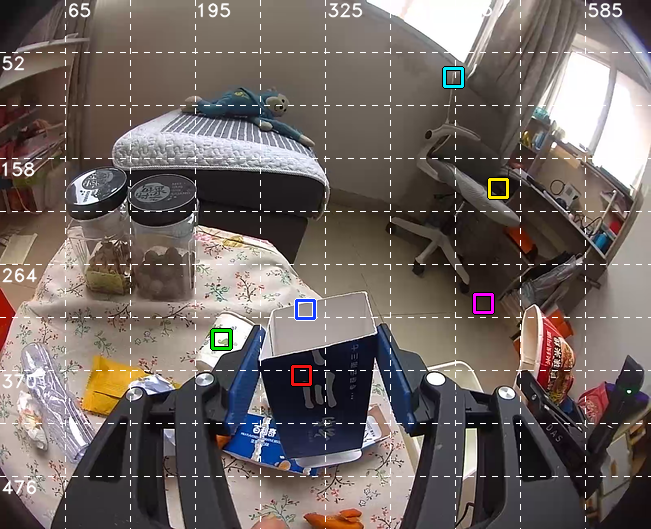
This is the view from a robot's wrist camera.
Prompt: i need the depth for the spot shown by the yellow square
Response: 1215 millimetres.

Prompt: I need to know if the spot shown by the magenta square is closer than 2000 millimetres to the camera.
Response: Yes.

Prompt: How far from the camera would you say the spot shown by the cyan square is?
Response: 838 millimetres.

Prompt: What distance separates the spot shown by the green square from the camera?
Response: 264 millimetres.

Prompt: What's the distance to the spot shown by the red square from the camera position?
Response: 106 millimetres.

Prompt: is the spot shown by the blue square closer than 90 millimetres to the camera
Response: No.

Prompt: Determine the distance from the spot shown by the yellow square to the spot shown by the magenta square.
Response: 719 millimetres.

